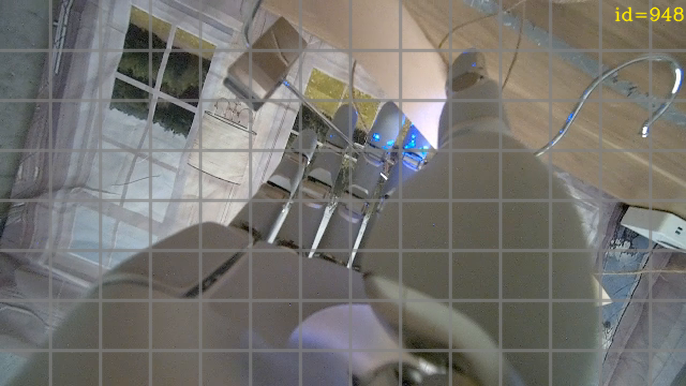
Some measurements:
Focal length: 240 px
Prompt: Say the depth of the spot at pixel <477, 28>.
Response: About 10.8 in.

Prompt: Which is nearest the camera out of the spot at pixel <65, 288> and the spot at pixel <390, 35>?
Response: The spot at pixel <390, 35>.

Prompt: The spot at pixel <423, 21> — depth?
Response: About 11.9 in.

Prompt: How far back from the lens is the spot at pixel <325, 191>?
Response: About 5.1 in.

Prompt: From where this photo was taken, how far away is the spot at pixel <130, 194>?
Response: About 19.9 in.

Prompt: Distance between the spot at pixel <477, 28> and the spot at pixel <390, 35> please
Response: About 9.5 in.

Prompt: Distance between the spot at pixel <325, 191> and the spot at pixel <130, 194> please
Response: About 23.0 in.

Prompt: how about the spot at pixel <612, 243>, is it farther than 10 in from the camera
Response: Yes.

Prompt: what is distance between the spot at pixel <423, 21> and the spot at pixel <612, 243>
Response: About 27.5 in.

